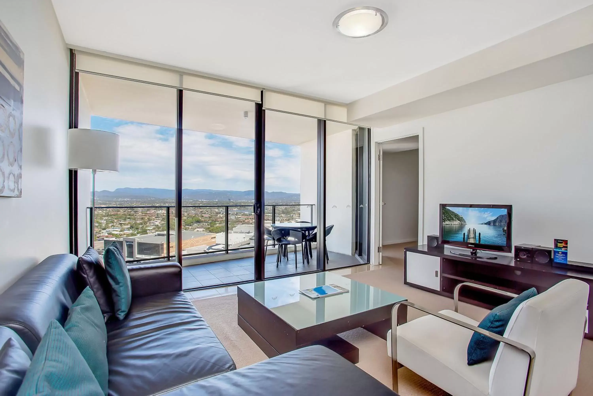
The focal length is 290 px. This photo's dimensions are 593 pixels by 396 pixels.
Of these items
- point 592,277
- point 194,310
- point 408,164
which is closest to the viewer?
point 194,310

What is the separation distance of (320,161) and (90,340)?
4.06 metres

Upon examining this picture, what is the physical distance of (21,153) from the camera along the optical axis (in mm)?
1546

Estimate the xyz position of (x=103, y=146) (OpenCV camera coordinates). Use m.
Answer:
(-1.71, -0.46, 2.60)

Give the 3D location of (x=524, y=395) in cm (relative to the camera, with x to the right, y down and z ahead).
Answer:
(97, 84, 126)

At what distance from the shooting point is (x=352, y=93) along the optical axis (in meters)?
4.33

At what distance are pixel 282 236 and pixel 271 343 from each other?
9.56 ft

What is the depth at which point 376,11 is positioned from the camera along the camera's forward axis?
240 cm

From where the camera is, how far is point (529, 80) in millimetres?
2988

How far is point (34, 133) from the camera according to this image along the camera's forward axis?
1.79 meters

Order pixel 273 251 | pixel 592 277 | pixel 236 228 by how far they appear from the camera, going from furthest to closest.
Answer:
pixel 273 251 → pixel 236 228 → pixel 592 277

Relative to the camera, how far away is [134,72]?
129 inches

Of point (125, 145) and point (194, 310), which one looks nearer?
point (194, 310)

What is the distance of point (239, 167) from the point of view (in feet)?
14.0

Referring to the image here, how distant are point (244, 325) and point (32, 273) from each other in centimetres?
154

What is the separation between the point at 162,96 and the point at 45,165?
1.77 m

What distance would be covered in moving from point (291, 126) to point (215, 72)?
61.0 inches

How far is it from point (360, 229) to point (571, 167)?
2988 mm

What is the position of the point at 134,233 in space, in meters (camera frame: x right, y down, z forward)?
(-1.99, 0.43, 3.61)

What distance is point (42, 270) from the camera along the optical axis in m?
1.56

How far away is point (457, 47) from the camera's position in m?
2.96

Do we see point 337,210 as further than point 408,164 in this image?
No
